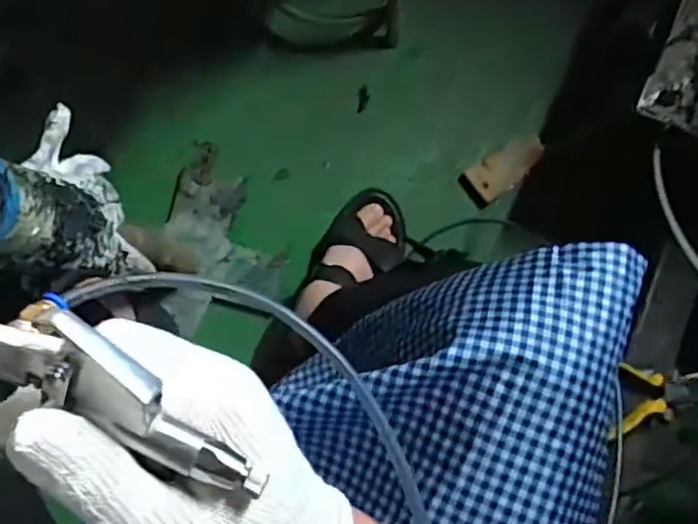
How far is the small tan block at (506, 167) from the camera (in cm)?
89.4
